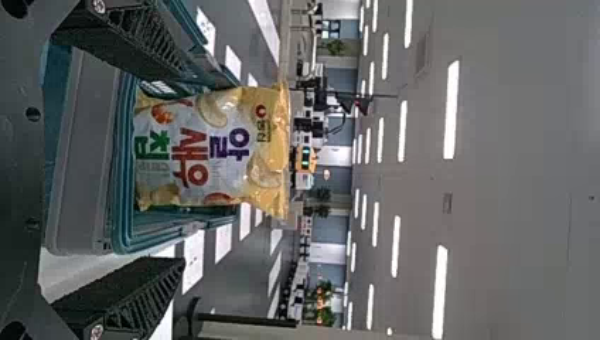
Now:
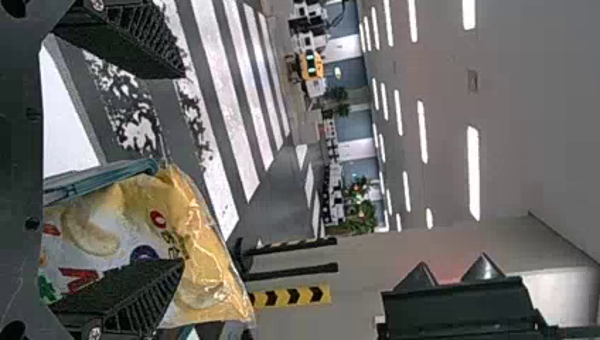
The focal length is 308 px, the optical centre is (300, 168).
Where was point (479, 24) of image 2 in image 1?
[456, 156]
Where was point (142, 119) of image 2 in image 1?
hidden
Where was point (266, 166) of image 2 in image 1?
[241, 236]
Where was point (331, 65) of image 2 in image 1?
[322, 167]
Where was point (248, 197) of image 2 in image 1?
[217, 258]
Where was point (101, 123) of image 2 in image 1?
hidden
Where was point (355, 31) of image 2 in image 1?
[349, 144]
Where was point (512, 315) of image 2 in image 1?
out of view
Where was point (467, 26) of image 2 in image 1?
[446, 155]
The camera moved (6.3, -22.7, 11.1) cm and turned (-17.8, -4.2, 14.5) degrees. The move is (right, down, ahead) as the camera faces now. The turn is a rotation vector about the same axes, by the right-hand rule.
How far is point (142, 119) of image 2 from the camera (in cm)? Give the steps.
Match in image 1: hidden, so can't triangulate
Depth ≈ 174.1 cm
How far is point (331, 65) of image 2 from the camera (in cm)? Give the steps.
Match in image 1: (322, 167)
Lens distortion: small
Corrected for the turn = (322, 167) rotated by (17.8, 4.2, -14.5) degrees = (333, 60)
Disparity in y = 60 - 65 = -5 px, too small to triangulate
Depth ≈ 1322.0 cm
